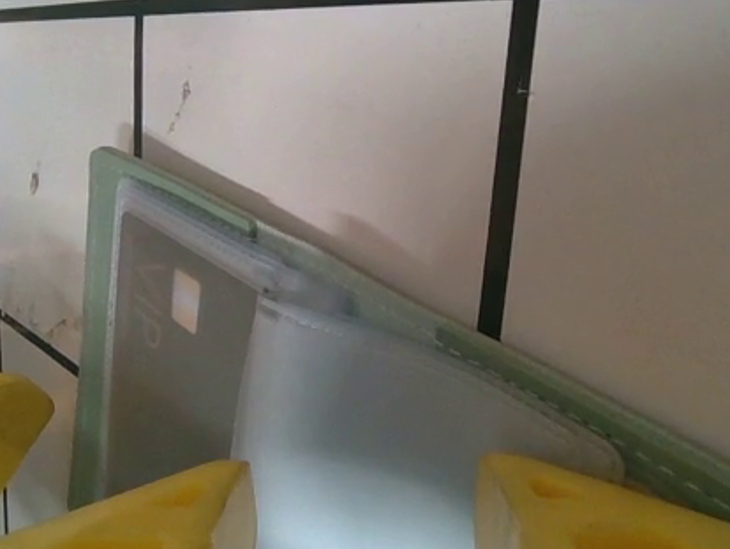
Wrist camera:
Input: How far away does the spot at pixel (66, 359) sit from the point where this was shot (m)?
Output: 0.207 m
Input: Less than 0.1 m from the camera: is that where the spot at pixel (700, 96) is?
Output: yes
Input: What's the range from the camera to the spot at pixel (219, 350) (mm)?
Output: 135 mm
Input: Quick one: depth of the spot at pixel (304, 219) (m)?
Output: 0.123 m
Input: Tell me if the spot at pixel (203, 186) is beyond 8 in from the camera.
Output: no
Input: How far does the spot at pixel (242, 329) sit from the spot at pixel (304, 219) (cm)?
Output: 2.3 cm
